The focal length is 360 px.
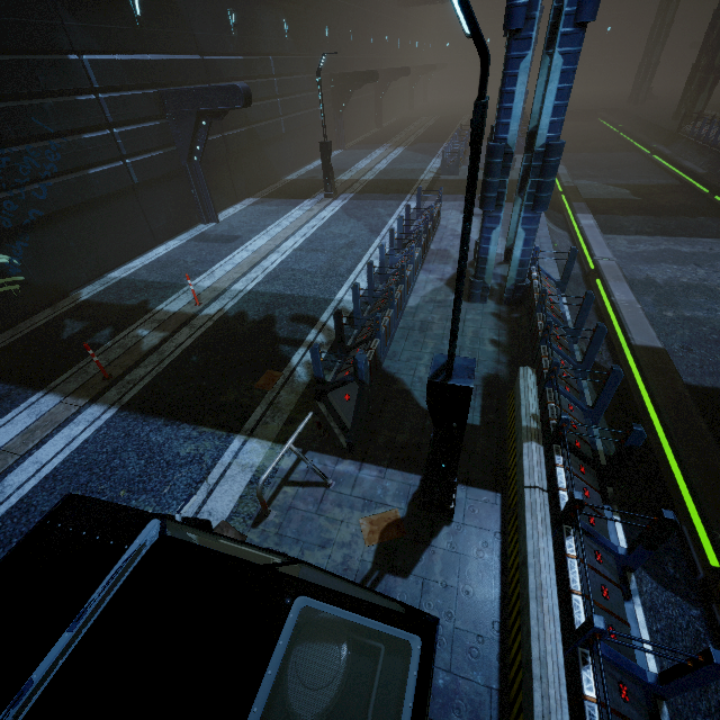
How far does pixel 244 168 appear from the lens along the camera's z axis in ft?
63.0

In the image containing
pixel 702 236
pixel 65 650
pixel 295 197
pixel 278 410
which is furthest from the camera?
pixel 295 197

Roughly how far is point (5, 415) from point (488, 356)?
10.2m

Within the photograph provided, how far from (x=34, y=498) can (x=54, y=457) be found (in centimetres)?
84

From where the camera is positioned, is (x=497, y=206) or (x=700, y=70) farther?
(x=700, y=70)

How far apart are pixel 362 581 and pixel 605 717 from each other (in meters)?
2.56

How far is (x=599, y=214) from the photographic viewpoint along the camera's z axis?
17203 mm

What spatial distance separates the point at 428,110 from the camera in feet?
162

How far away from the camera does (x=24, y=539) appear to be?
3447mm

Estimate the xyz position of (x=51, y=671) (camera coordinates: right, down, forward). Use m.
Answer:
(-2.18, 2.19, 2.54)

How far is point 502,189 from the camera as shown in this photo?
7.72 meters

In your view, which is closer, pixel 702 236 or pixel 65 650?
pixel 65 650

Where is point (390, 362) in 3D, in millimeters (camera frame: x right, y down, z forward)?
(679, 62, 7898)

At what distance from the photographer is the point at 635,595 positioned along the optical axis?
4227mm

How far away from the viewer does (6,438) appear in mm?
6934

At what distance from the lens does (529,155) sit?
30.7ft

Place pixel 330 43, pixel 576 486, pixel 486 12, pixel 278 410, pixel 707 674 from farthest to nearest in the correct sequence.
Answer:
pixel 486 12 → pixel 330 43 → pixel 278 410 → pixel 576 486 → pixel 707 674

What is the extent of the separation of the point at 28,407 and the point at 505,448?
31.1ft

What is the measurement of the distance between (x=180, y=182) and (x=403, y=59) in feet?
146

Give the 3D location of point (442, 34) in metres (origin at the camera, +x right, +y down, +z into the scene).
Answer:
(14.03, -55.24, 61.06)

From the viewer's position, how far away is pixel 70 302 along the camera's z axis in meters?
11.2

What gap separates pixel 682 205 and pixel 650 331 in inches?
548

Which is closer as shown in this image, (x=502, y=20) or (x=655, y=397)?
(x=655, y=397)
